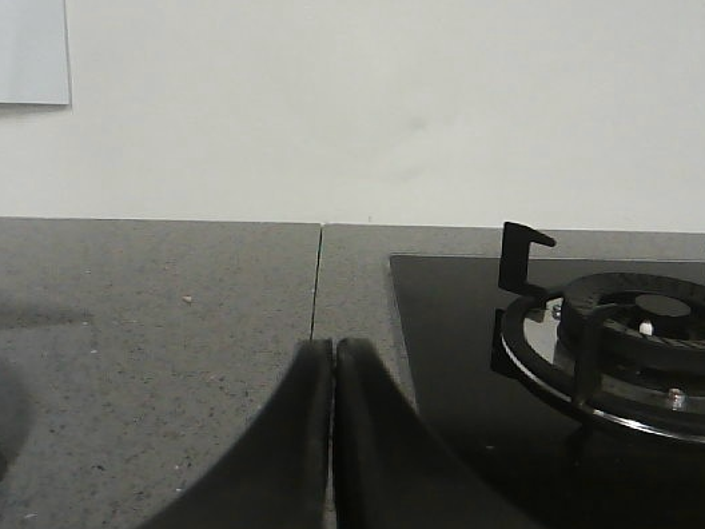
<question>Less than 1m from the camera: is that where the surface at [27, 38] is? Write 1 for yes and 0 for no.</question>
<answer>1</answer>
<question>distance camera the surface at [347, 327]
Measure in m.</question>
<answer>Close to 0.425m.</answer>
<question>Depth-wise, the surface at [124, 118] or the surface at [349, 322]: which comes first?</question>
<answer>The closer one is the surface at [349, 322].</answer>
<question>what depth is the surface at [604, 246] at
Measure in m.</question>
<answer>Around 0.597m.</answer>
<question>Find the distance between the surface at [347, 327] and the surface at [82, 394]. Measure in m.</question>
<answer>My estimate is 0.160m.</answer>
<question>How far does the camera sit from the surface at [82, 394]? Measure in m.</question>
<answer>Depth: 0.342m.</answer>
<question>distance from camera to the surface at [136, 488]? Measure in m.</question>
<answer>The surface at [136, 488] sits about 0.277m away.</answer>
